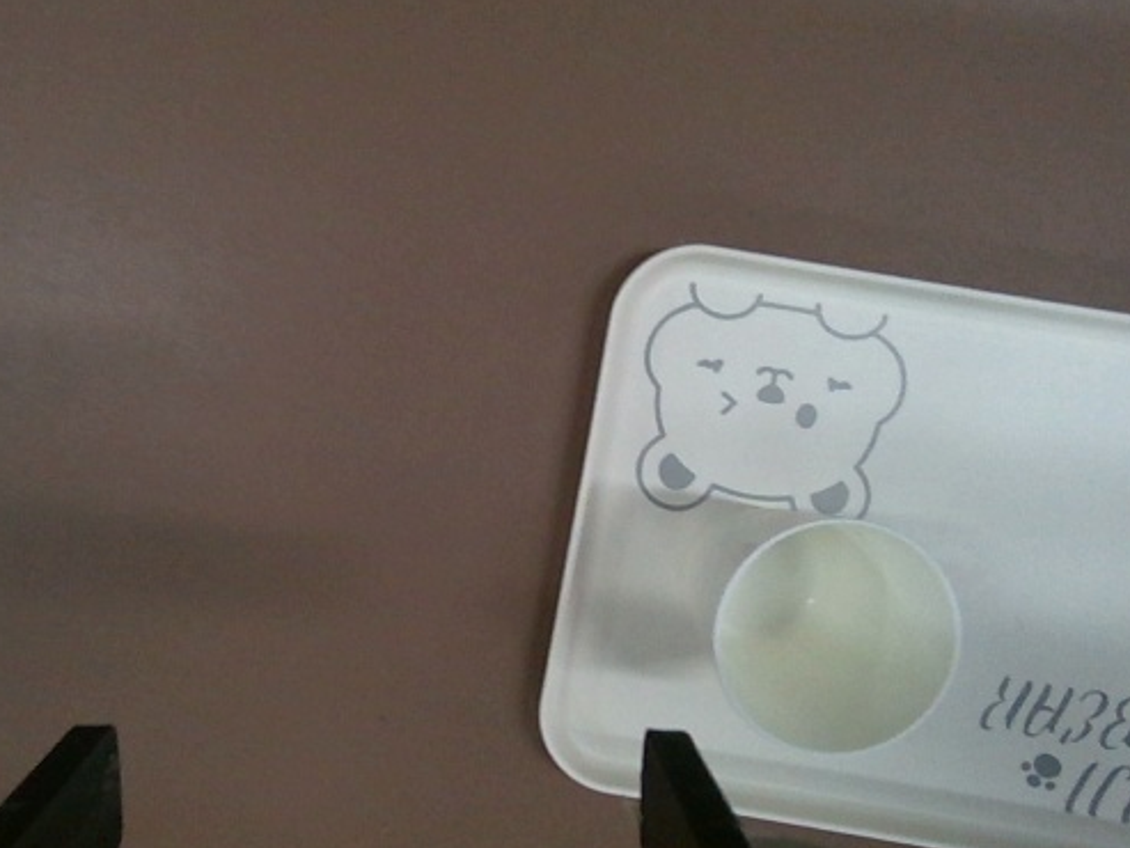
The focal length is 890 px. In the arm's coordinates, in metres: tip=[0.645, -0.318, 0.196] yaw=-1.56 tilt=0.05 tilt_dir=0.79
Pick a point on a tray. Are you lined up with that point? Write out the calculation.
Tray: pixel (986, 425)
Spot straight below the gripper: (430, 567)
Offset right in the image: about 0.223 m
Offset up in the image: about 0.054 m
Image right, in the arm's axes = (cos(yaw), sin(yaw)) = (cos(-1.56), sin(-1.56)) = (0.011, -1.000)
Image up, in the arm's axes = (-sin(yaw), cos(yaw)) = (1.000, 0.011)
Move = offset right * image right + offset up * image up = 0.223 * (0.011, -1.000) + 0.054 * (1.000, 0.011) = (0.056, -0.222) m
Goal = tip + move = (0.645, -0.318) + (0.056, -0.222) = (0.701, -0.540) m
Distance to move = sqrt(0.056^2 + (-0.222)^2) = 0.229 m
Lined up (within 0.02 m)? 0.229 >= 0.02, so no
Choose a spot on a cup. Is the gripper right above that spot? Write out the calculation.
Cup: pixel (833, 615)
Spot straight below the gripper: (430, 567)
Offset right in the image: about 0.163 m
Offset up in the image: about -0.022 m
Image right, in the arm's axes = (cos(yaw), sin(yaw)) = (cos(-1.56), sin(-1.56)) = (0.011, -1.000)
Image up, in the arm's axes = (-sin(yaw), cos(yaw)) = (1.000, 0.011)
Move = offset right * image right + offset up * image up = 0.163 * (0.011, -1.000) + (-0.022) * (1.000, 0.011) = (-0.020, -0.163) m
Goal = tip + move = (0.645, -0.318) + (-0.020, -0.163) = (0.625, -0.481) m
Distance to move = sqrt((-0.020)^2 + (-0.163)^2) = 0.164 m
Lined up (within 0.02 m)? 0.164 >= 0.02, so no
